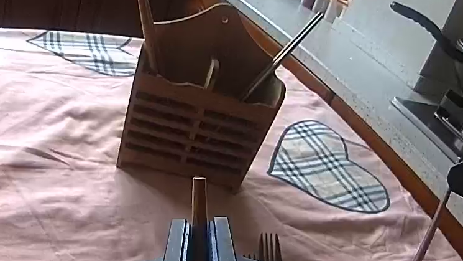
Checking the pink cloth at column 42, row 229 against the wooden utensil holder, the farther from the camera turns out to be the wooden utensil holder.
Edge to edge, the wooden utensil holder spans 14.4 centimetres.
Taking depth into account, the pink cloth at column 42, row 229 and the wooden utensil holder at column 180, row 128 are 16.5 centimetres apart.
